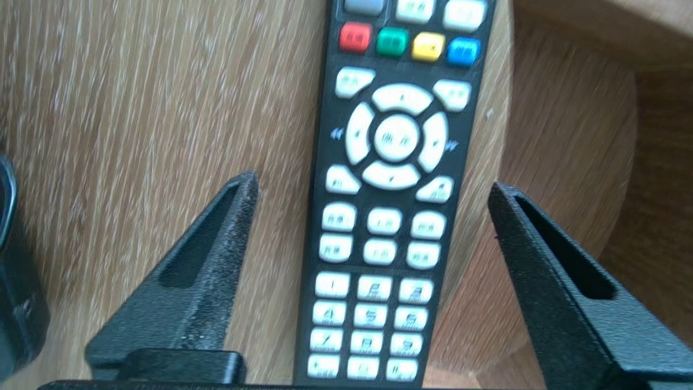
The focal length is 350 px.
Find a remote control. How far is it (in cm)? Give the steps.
Location: (386, 227)
Opposite edges: (312, 184), (457, 198)
Size in pixels = √((457 − 312)² + (198 − 184)²) = 146 px
Actual size ≈ 5.0 cm
Depth = focal length × actual size ÷ size in pixels = 350 × 5.0 ÷ 146 = 12.0 cm
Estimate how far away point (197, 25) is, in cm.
11.6
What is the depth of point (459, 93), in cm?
11.2
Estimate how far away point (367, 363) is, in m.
0.134
